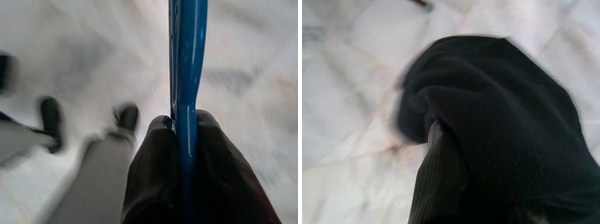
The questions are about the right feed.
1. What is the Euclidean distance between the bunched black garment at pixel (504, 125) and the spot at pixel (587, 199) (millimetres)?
52 millimetres
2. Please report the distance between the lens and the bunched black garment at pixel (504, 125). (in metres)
0.061 metres
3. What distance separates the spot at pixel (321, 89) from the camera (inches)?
30.7 inches
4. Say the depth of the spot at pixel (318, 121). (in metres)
0.762 metres
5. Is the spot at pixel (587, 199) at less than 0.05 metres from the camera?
no
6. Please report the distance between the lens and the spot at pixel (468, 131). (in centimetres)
6.1 centimetres
